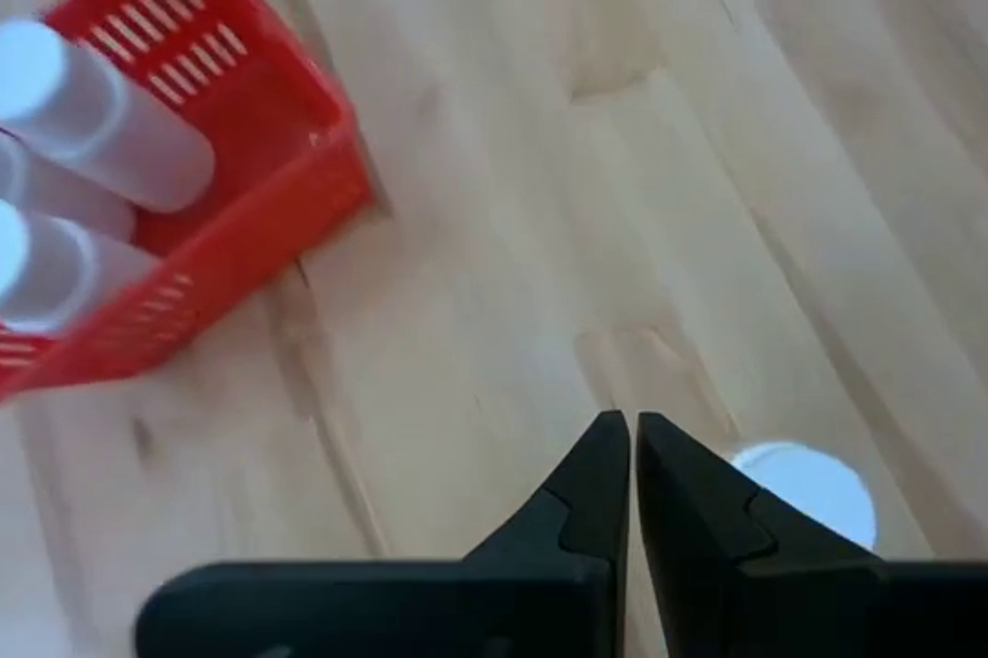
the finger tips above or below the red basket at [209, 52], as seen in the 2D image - below
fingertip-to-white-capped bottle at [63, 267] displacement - left: 17.4 centimetres / up: 1.2 centimetres / forward: 8.5 centimetres
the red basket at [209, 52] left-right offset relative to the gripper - left: 16.5 centimetres
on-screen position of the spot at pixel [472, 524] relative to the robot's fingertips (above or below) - below
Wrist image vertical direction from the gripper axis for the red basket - up
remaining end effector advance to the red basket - 17.4 centimetres
